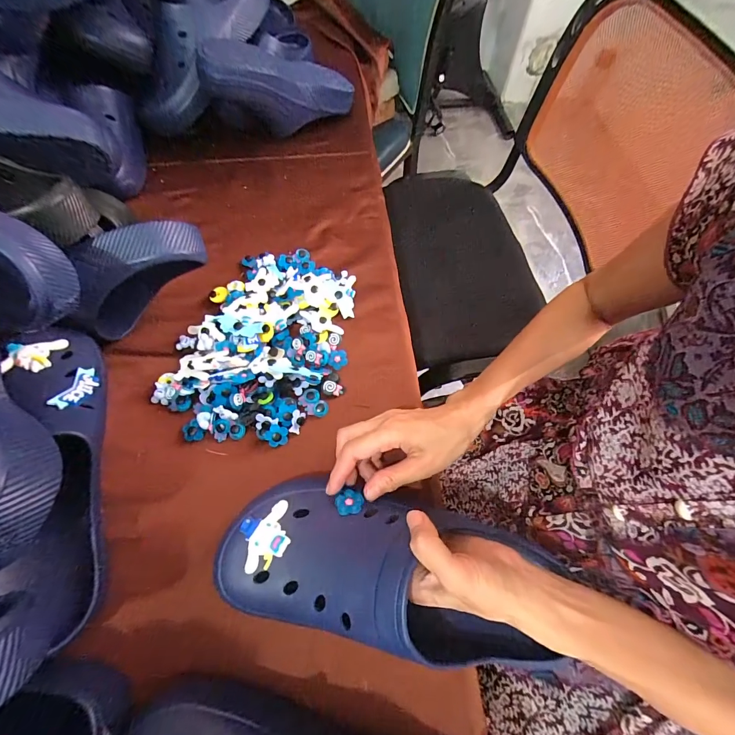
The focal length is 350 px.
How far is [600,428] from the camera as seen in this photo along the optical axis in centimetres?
31.2

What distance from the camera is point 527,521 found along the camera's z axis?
38.6 centimetres

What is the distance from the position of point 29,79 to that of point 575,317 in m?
0.793

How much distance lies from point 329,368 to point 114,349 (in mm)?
282

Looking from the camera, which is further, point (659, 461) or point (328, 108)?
point (328, 108)

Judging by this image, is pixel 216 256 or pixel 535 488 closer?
pixel 535 488

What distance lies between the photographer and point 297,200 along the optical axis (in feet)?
1.816

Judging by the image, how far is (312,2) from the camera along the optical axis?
0.822m

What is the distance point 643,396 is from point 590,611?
16.5 cm

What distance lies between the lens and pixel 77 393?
1.131 ft

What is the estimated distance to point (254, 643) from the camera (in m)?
0.319

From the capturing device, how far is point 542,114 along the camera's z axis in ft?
2.289

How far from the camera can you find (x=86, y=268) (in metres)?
0.364

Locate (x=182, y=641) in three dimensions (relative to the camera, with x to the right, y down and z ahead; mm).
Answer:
(-168, 248, 319)

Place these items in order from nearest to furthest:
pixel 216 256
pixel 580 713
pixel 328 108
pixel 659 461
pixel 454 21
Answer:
pixel 659 461 → pixel 580 713 → pixel 216 256 → pixel 328 108 → pixel 454 21

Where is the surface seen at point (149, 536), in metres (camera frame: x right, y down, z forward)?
(-0.223, 0.173, 0.362)

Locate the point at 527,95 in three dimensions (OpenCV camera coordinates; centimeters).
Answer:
(76.7, -130.5, 169.3)

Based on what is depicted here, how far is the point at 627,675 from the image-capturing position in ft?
0.783

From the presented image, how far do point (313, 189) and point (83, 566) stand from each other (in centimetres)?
55.5

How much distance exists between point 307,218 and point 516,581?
1.718 feet

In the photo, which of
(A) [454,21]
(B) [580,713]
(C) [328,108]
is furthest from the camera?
(A) [454,21]

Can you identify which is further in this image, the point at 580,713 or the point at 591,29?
the point at 591,29

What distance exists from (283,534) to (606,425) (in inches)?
11.53
